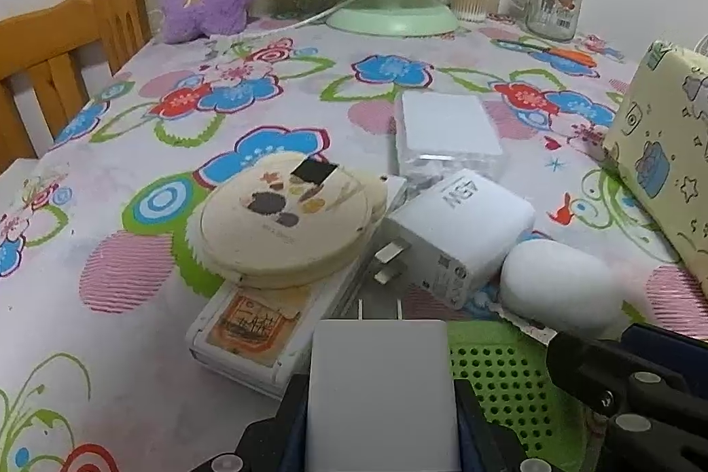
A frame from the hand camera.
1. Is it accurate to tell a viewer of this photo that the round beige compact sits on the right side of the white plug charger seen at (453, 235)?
no
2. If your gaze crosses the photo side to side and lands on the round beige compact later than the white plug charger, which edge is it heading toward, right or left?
left
